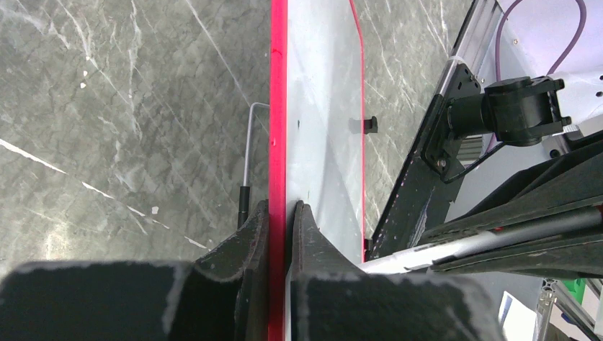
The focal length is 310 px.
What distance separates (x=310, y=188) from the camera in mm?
163

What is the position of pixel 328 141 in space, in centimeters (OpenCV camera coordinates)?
(1.8, -1.9, 20.7)

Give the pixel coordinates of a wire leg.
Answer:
(246, 157)

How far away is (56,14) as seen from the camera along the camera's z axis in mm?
251

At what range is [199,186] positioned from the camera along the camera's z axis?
0.307m

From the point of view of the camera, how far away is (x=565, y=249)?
4.72 inches

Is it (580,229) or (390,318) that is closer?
(390,318)

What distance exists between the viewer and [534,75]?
69.6 cm

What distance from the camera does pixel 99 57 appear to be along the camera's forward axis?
0.870ft

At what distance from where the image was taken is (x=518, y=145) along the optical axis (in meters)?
0.409

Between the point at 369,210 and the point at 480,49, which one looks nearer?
the point at 369,210

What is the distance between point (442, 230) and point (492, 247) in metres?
0.021

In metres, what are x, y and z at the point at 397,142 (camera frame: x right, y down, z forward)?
(0.140, -0.041, 0.456)

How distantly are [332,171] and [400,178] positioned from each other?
274 millimetres

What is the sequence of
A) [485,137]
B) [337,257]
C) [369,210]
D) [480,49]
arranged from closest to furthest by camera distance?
[337,257], [369,210], [485,137], [480,49]

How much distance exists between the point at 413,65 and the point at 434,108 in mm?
76

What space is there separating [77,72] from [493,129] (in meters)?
0.508

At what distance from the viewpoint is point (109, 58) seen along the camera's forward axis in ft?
0.884
